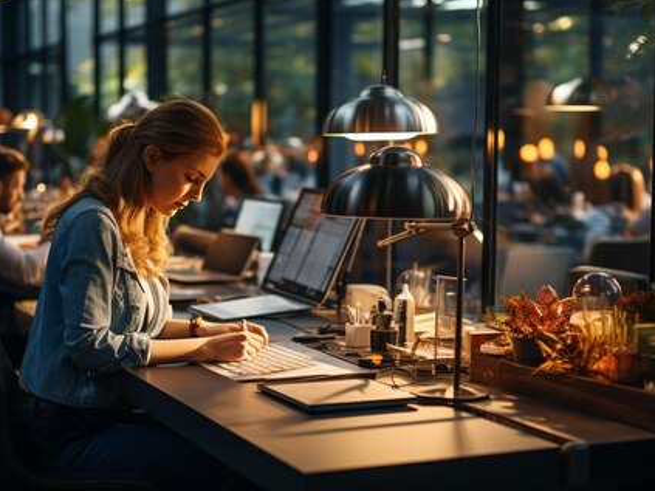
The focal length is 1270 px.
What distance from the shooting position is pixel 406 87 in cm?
1177

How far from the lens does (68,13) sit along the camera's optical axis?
52.8 ft

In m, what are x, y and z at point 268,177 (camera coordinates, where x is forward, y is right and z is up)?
(10.65, -0.49, 0.57)

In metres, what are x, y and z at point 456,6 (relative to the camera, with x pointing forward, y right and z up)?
(11.40, 1.16, 2.15)

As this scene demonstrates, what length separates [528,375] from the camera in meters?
2.79

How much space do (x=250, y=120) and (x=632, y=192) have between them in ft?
10.8

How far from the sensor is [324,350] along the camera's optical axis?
3.42 m

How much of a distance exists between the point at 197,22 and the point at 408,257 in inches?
158

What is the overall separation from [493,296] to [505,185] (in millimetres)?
6738

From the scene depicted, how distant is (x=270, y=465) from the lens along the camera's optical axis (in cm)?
223

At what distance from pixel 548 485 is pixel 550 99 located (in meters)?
5.47

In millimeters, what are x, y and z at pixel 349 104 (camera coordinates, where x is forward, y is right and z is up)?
(3437, 59, 382)

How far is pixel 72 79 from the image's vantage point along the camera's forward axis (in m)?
16.0

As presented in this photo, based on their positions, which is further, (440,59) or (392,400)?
(440,59)

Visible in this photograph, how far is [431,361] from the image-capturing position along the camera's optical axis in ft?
10.3

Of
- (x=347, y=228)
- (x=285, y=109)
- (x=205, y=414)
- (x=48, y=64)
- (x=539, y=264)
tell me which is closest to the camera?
(x=205, y=414)

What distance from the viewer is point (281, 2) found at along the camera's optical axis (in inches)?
384

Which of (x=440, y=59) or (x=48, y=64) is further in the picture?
(x=48, y=64)

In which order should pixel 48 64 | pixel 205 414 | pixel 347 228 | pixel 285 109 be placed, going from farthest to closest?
pixel 48 64, pixel 285 109, pixel 347 228, pixel 205 414

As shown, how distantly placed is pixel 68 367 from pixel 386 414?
86cm

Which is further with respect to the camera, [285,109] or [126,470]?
[285,109]

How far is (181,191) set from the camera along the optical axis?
3.21 metres

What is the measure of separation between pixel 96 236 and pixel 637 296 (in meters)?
1.25
